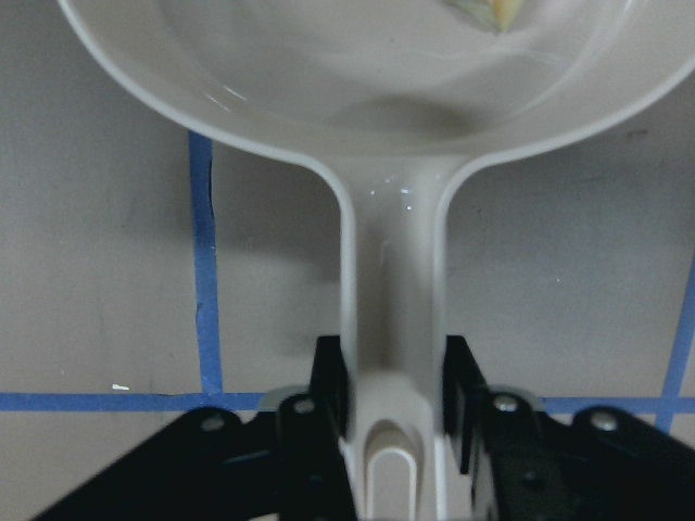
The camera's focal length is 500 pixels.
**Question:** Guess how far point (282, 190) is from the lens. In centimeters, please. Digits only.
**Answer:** 22.6

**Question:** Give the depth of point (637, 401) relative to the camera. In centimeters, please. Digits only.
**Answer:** 25.5

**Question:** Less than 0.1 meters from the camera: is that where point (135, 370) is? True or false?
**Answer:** False.

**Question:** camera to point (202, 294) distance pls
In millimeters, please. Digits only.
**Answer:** 232

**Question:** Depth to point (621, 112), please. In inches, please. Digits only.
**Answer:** 5.7

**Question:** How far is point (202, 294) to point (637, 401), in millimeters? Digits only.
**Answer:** 223

